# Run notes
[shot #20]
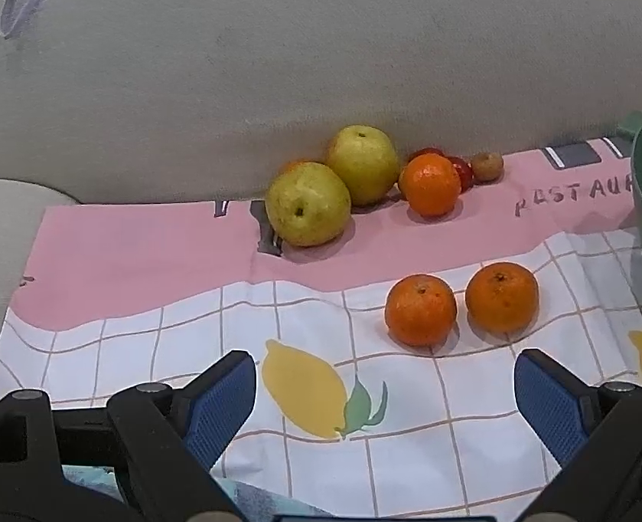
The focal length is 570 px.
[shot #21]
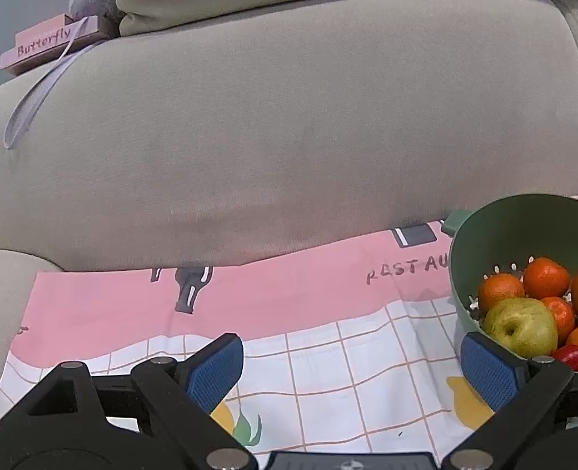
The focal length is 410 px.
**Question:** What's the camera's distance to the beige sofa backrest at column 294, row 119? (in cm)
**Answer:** about 45.3 cm

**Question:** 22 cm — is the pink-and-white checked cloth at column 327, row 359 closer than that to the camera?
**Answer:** no

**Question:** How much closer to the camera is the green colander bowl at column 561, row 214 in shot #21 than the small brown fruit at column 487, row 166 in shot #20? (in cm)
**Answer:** 10.9 cm

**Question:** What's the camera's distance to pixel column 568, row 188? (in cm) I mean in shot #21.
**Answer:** about 46.8 cm

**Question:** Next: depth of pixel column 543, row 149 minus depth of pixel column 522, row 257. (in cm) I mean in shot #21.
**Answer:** about 7.9 cm

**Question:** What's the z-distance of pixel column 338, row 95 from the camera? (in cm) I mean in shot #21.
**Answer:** about 44.6 cm

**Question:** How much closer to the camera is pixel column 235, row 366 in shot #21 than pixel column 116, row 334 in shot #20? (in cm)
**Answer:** 25.6 cm

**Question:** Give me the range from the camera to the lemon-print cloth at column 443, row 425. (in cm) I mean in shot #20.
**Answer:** about 30.4 cm

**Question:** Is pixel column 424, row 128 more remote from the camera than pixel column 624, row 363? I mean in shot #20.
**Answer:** yes

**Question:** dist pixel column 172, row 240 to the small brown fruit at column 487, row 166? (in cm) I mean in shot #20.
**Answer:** about 26.5 cm

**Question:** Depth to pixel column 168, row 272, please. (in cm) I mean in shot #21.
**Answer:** about 48.8 cm

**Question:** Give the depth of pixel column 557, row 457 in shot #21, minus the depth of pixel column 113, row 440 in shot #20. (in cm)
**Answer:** -4.1 cm

